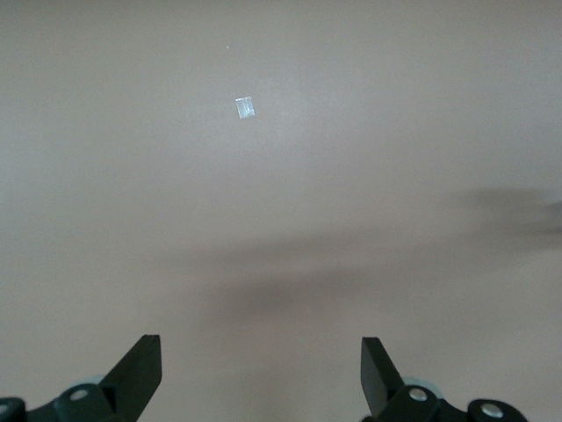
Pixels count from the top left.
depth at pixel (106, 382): 0.116 m
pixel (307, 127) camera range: 0.542 m
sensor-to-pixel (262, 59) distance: 0.524 m
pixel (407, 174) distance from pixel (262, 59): 0.295 m
